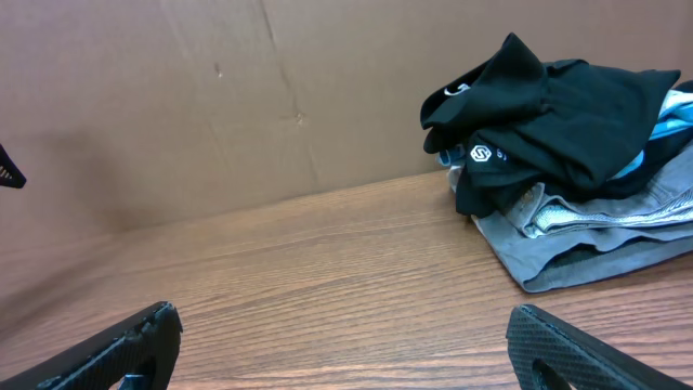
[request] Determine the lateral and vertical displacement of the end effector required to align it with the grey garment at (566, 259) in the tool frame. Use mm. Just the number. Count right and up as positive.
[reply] [206, -119]
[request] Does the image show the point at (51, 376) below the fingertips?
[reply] yep
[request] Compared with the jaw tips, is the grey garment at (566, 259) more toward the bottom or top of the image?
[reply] top
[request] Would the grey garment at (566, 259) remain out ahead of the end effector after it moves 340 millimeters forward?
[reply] nope
